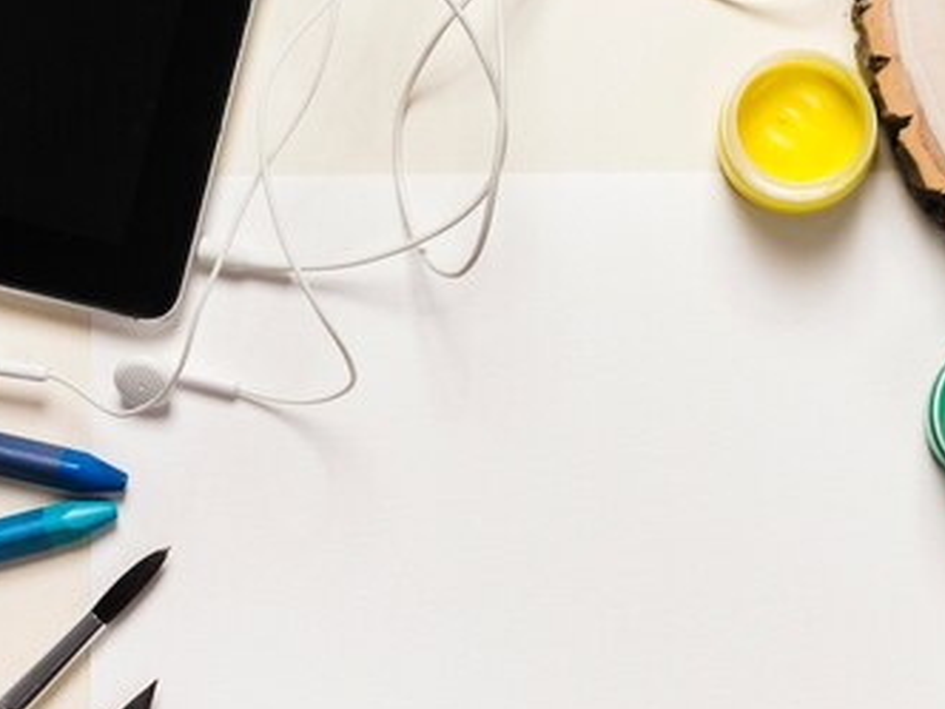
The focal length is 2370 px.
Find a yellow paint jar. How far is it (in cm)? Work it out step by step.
Position in the image: (798, 132)
Opposite edges: (741, 195), (852, 72)
Size in pixels = sqrt((852 - 741)**2 + (195 - 72)**2) = 166 px
Real size ~ 4.4 cm
Depth = focal length * real size / size in pixels = 2370 * 4.4 / 166 = 62.8 cm
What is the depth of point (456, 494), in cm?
62.8
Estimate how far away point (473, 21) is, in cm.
63.1
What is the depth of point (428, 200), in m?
0.630
